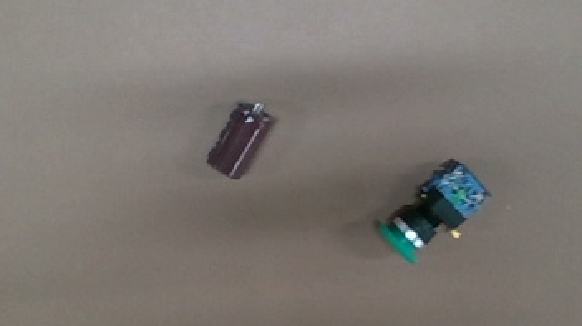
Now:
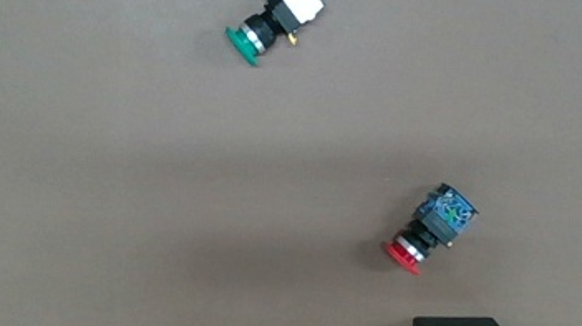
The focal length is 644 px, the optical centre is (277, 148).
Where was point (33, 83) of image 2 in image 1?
[173, 289]
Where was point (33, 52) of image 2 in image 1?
[171, 257]
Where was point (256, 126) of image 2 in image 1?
[413, 317]
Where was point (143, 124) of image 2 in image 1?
[292, 323]
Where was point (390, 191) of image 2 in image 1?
out of view
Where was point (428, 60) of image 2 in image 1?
out of view
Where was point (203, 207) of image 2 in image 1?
out of view
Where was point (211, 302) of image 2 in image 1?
out of view
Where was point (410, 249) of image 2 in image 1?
out of view
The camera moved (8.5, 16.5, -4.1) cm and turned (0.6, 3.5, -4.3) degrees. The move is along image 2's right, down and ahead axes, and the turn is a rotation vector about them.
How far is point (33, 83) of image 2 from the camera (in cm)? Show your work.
In image 1: (173, 289)
Lens distortion: small
Without the rotation = (173, 289) rotated by (-0.6, -3.5, 4.3) degrees = (121, 288)
Parallax in y = 288 - 83 = 205 px
Pixels from centre = 288 - 148 = 140 px
Depth = (focal length · move down - pixels from centre · move ahead) / parallax = (644 · 16.5 - 140 · (-4.1)) / 205 = (10626 - (-574)) / 205 = 11200 / 205 = 54.6 cm
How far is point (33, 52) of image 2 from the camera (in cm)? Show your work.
In image 1: (171, 257)
Lens distortion: small
Without the rotation = (171, 257) rotated by (-0.6, -3.5, 4.3) degrees = (122, 255)
Parallax in y = 255 - 52 = 203 px
Pixels from centre = 255 - 148 = 107 px
Depth = (focal length · move down - pixels from centre · move ahead) / parallax = (644 · 16.5 - 107 · (-4.1)) / 203 = (10626 - (-438.7)) / 203 = 11064.7 / 203 = 54.5 cm
